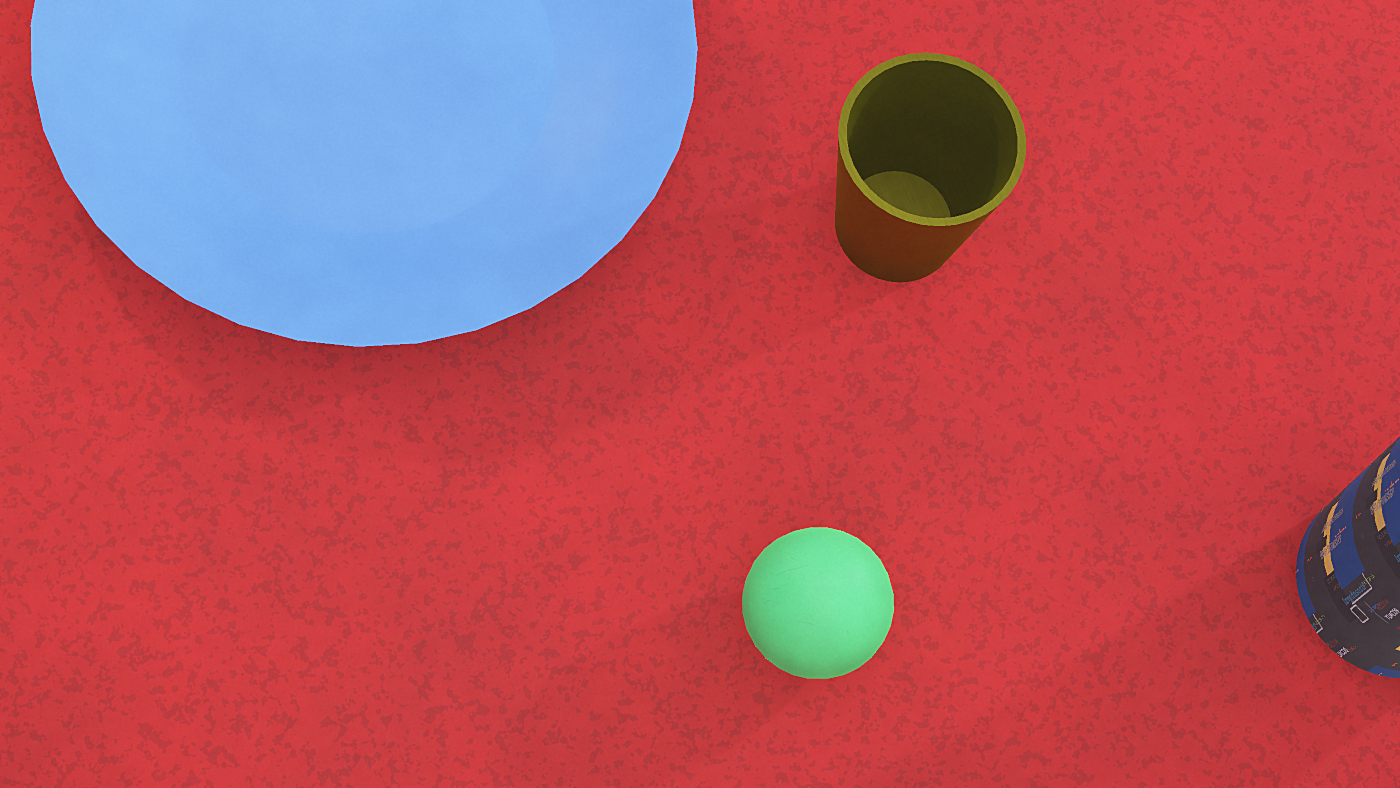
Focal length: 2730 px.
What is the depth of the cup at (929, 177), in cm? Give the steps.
Real size ≈ 8.5 cm
Endpoints: (926, 275), (935, 53)
Size in pixels = sqrt((935 - 926)^2 + (275 - 53)^2) = 222 px
Depth = focal length * real size / size in pixels = 2730 * 8.5 / 222 = 104.5 cm
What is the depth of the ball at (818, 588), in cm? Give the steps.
Real size ≈ 5.2 cm
Endpoints: (818, 527), (818, 678)
Size in pixels = 678 - 527 = 151 px
Depth = focal length * real size / size in pixels = 2730 * 5.2 / 151 = 94.0 cm
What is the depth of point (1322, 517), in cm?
98.4
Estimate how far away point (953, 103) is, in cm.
99.4
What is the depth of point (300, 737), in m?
0.949
